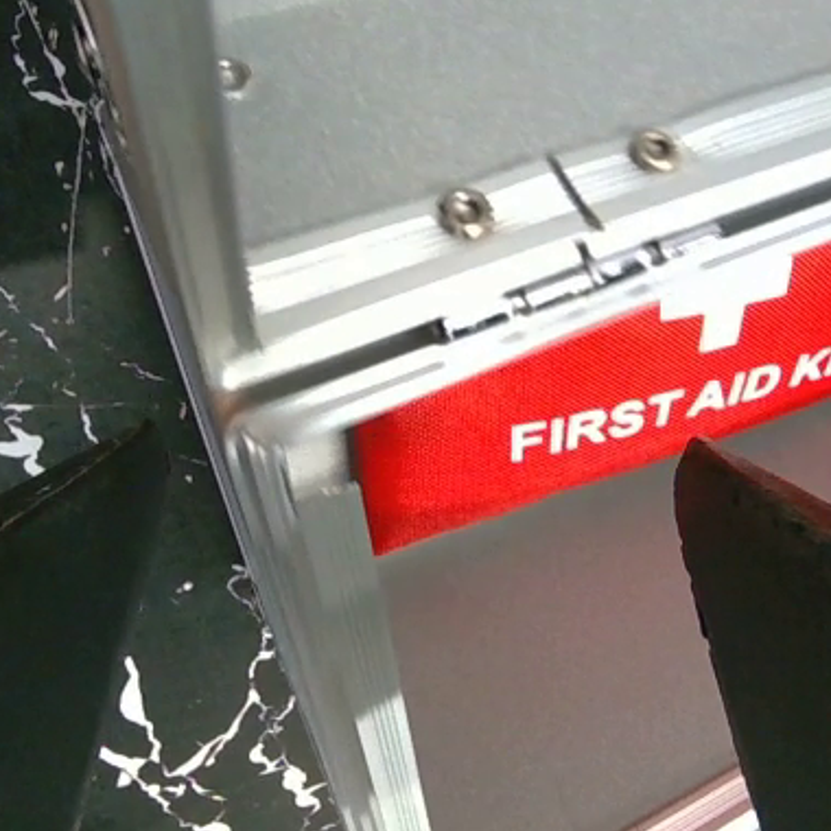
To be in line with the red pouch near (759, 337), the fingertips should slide 9.1 centimeters right.
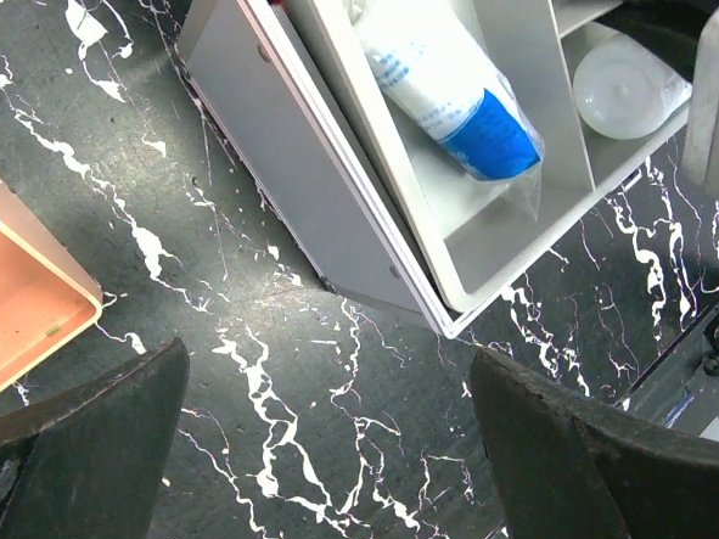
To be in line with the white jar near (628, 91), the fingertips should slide 13.4 centimeters right.
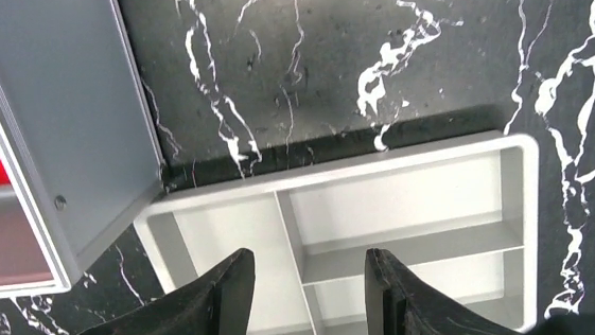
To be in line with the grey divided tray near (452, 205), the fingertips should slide 9.0 centimeters right.
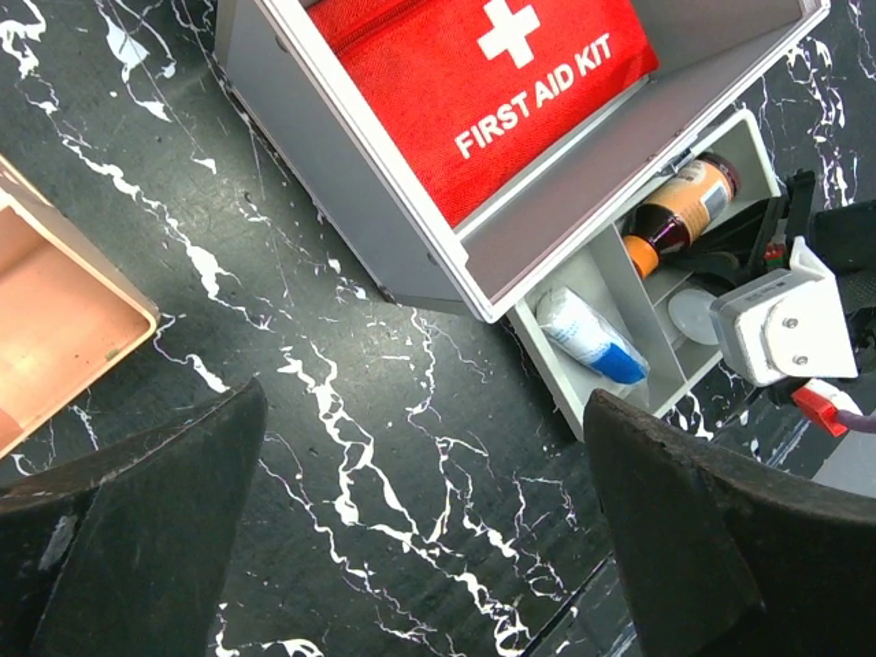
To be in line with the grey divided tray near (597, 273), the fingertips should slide 11.9 centimeters right.
